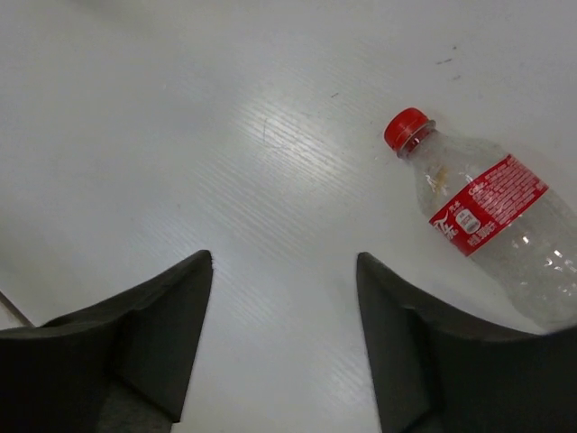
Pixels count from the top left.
The red label width? Measure in cm. Round it. Number only. -> 3
What is the length of the red label at its widest or tallest, whichever is longer? Measure in cm. Round it. Number only. -> 6
Could you estimate how far the red label is from the camera? Measure in cm. Round it. Number only. -> 19
